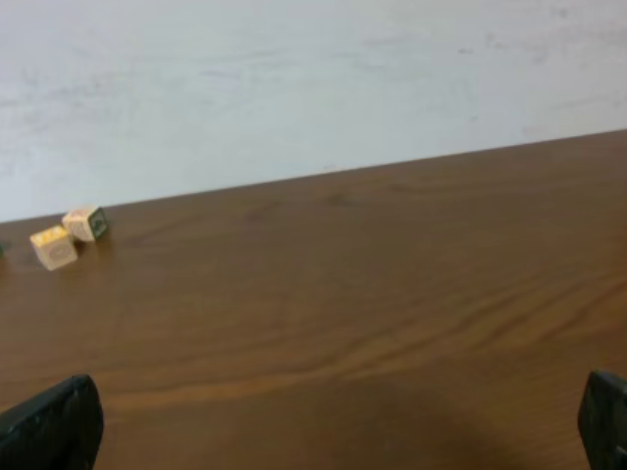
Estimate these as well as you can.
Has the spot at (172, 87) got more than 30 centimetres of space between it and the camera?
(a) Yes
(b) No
a
